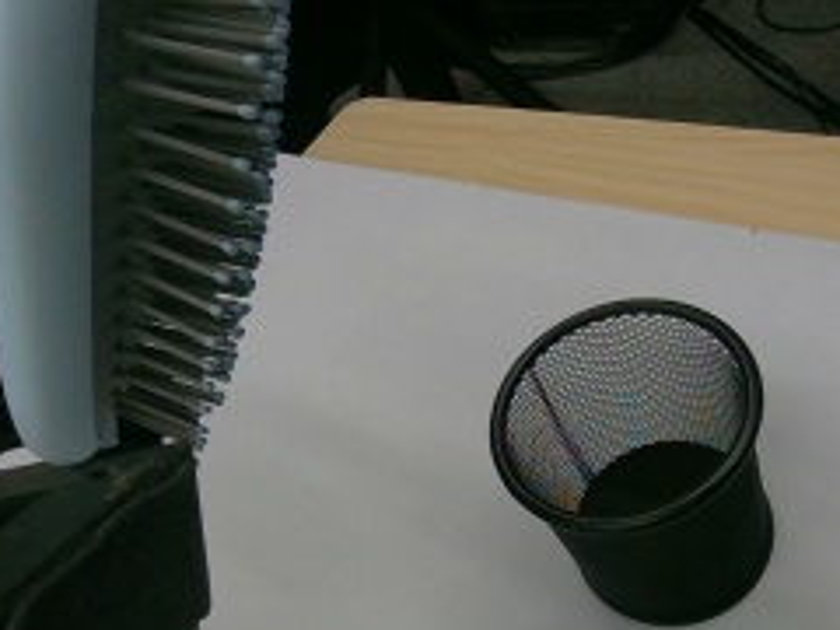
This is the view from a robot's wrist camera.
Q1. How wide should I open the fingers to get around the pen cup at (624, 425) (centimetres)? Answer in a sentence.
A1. Edge to edge, the pen cup at (624, 425) spans 8.0 cm.

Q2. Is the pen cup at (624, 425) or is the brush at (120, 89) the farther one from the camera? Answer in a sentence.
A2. Between the pen cup at (624, 425) and the brush at (120, 89), the greater distance from the camera belongs to the pen cup.

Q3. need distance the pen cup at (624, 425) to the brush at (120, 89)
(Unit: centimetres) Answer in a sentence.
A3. The direct distance between the pen cup at (624, 425) and the brush at (120, 89) works out to 25.0 cm.

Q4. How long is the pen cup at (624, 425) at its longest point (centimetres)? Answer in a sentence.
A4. From one end to the other, the pen cup at (624, 425) is roughly 12.4 cm.

